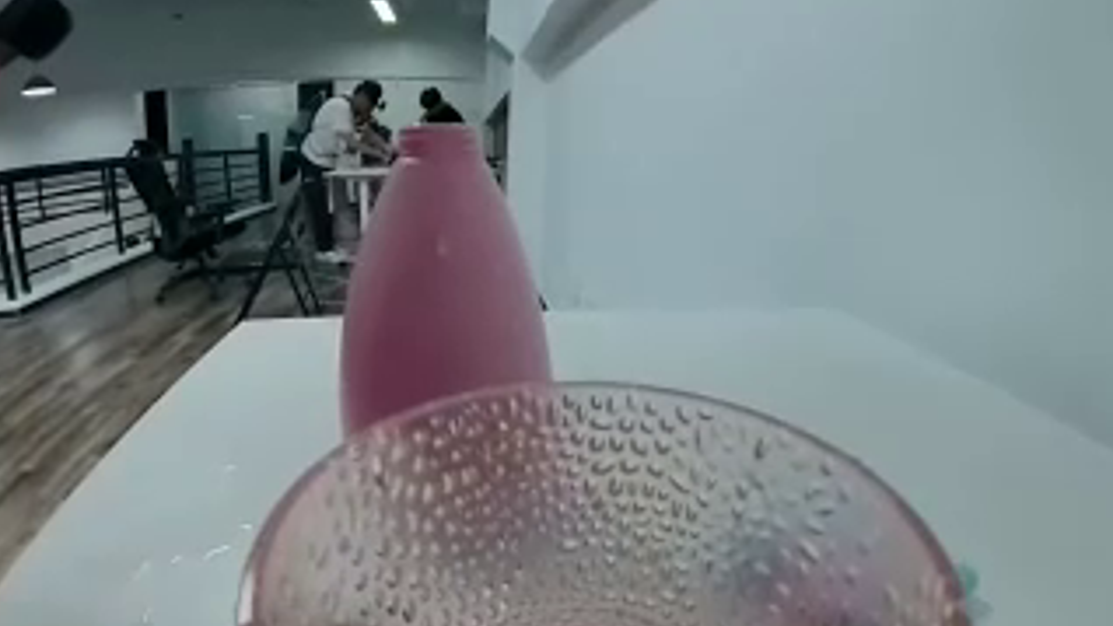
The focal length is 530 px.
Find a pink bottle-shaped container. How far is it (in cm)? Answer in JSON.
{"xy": [442, 313], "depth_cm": 16.0}
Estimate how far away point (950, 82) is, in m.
0.437
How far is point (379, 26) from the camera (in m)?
4.034
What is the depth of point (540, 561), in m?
0.105
